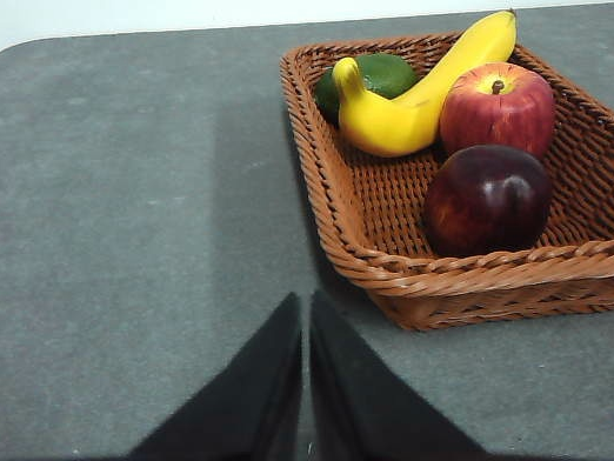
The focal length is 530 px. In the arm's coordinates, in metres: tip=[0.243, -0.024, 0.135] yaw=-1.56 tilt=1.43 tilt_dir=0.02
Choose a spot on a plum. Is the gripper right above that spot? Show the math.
Plum: at (488, 198)
Spot straight below the gripper: below the picture
Gap right in the picture: about 0.085 m
Gap up in the picture: about 0.129 m
Picture right, in the arm's axes = (cos(yaw), sin(yaw)) = (cos(-1.56), sin(-1.56)) = (0.011, -1.000)
Picture up, in the arm's axes = (-sin(yaw), cos(yaw)) = (1.000, 0.011)
Move = gap right * picture right + gap up * picture up = 0.085 * (0.011, -1.000) + 0.129 * (1.000, 0.011) = (0.130, -0.084) m
New position = tip + move = (0.243, -0.024) + (0.130, -0.084) = (0.373, -0.108) m
Distance to move = sqrt(0.130^2 + (-0.084)^2) = 0.155 m
Lined up (within 0.02 m)? 0.155 >= 0.02, so no
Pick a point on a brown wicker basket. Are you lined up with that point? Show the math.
Brown wicker basket: at (474, 278)
Spot straight below the gripper: below the picture
Gap right in the picture: about 0.063 m
Gap up in the picture: about 0.072 m
Picture right, in the arm's axes = (cos(yaw), sin(yaw)) = (cos(-1.56), sin(-1.56)) = (0.011, -1.000)
Picture up, in the arm's axes = (-sin(yaw), cos(yaw)) = (1.000, 0.011)
Move = gap right * picture right + gap up * picture up = 0.063 * (0.011, -1.000) + 0.072 * (1.000, 0.011) = (0.073, -0.062) m
New position = tip + move = (0.243, -0.024) + (0.073, -0.062) = (0.316, -0.086) m
Distance to move = sqrt(0.073^2 + (-0.062)^2) = 0.096 m
Lined up (within 0.02 m)? 0.096 >= 0.02, so no
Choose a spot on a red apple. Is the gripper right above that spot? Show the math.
Red apple: at (498, 107)
Spot straight below the gripper: below the picture
Gap right in the picture: about 0.112 m
Gap up in the picture: about 0.208 m
Picture right, in the arm's axes = (cos(yaw), sin(yaw)) = (cos(-1.56), sin(-1.56)) = (0.011, -1.000)
Picture up, in the arm's axes = (-sin(yaw), cos(yaw)) = (1.000, 0.011)
Move = gap right * picture right + gap up * picture up = 0.112 * (0.011, -1.000) + 0.208 * (1.000, 0.011) = (0.209, -0.110) m
New position = tip + move = (0.243, -0.024) + (0.209, -0.110) = (0.452, -0.134) m
Distance to move = sqrt(0.209^2 + (-0.110)^2) = 0.236 m
Lined up (within 0.02 m)? 0.236 >= 0.02, so no
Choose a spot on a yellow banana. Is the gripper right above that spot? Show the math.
Yellow banana: at (421, 97)
Spot straight below the gripper: below the picture
Gap right in the picture: about 0.078 m
Gap up in the picture: about 0.264 m
Picture right, in the arm's axes = (cos(yaw), sin(yaw)) = (cos(-1.56), sin(-1.56)) = (0.011, -1.000)
Picture up, in the arm's axes = (-sin(yaw), cos(yaw)) = (1.000, 0.011)
Move = gap right * picture right + gap up * picture up = 0.078 * (0.011, -1.000) + 0.264 * (1.000, 0.011) = (0.265, -0.075) m
New position = tip + move = (0.243, -0.024) + (0.265, -0.075) = (0.508, -0.099) m
Distance to move = sqrt(0.265^2 + (-0.075)^2) = 0.275 m
Lined up (within 0.02 m)? 0.275 >= 0.02, so no
